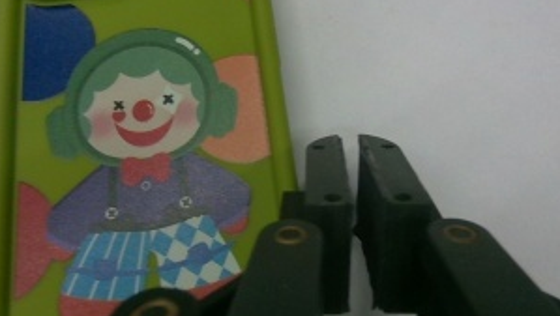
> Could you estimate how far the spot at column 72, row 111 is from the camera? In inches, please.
Roughly 4.5 inches
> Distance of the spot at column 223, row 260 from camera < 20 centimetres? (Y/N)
Y
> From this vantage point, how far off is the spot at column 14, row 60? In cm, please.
Roughly 11.8 centimetres
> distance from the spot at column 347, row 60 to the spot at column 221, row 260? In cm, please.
Roughly 7.0 centimetres
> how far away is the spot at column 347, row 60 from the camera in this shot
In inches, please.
Roughly 5.0 inches
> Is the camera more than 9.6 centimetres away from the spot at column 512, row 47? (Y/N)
Y
